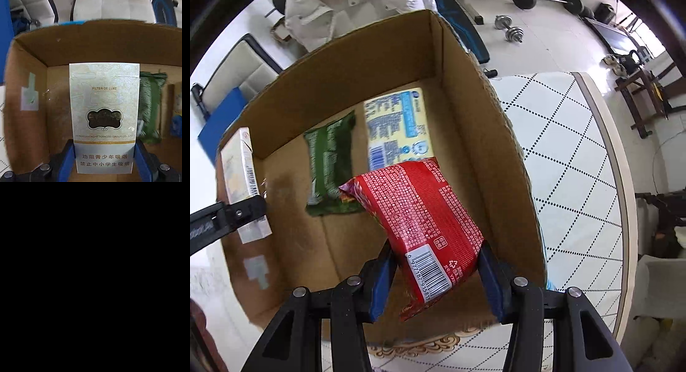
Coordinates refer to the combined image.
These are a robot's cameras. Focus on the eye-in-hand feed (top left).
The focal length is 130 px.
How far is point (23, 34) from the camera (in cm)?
9.9
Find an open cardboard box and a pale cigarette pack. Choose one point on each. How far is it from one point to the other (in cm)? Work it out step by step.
Open cardboard box: pixel (26, 65), depth ≈ 13.8 cm
Pale cigarette pack: pixel (103, 111), depth ≈ 9.9 cm
Gap across the image ≈ 11.4 cm
Depth gap = 13.8 - 9.9 = 3.9 cm
Straight-line distance = √(gap across the image² + depth gap²) = √(11.4² + 3.9²) = 12.0 cm
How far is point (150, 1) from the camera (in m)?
0.51
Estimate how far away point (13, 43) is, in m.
0.10
